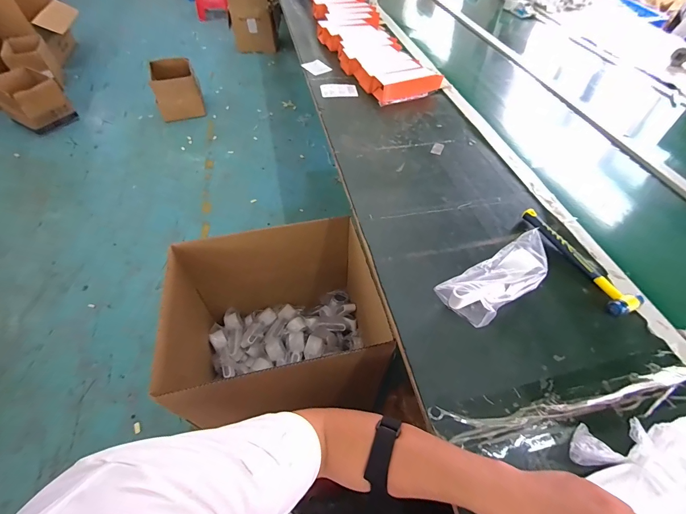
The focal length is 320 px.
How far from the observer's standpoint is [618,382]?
469 mm

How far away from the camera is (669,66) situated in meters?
1.170

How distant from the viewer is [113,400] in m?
1.161

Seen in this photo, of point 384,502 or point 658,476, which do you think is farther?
point 384,502

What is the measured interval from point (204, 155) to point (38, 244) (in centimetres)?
96.0

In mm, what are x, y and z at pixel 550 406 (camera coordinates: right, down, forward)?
(288, 207, 449)

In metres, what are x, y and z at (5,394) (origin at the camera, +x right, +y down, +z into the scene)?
(-1.207, 0.492, 1.158)

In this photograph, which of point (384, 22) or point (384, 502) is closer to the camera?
point (384, 502)

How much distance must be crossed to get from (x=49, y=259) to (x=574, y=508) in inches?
78.40

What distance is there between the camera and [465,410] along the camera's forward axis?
0.446 metres

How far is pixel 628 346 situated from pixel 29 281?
2052mm

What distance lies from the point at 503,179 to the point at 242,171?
1585mm

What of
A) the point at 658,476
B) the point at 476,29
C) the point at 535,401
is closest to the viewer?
the point at 658,476

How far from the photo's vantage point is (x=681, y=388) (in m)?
0.453

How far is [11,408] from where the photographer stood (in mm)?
1134

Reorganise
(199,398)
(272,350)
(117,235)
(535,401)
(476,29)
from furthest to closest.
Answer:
(476,29)
(117,235)
(272,350)
(199,398)
(535,401)

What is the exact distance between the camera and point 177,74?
2.175 metres

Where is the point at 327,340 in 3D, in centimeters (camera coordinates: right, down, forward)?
(-4.8, 26.3, 102.0)

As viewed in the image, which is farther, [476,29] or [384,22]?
[476,29]

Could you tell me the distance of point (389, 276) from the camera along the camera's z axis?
0.582m

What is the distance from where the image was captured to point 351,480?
1.135 feet

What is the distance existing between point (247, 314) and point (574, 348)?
0.913m

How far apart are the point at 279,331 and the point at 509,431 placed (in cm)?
74.3
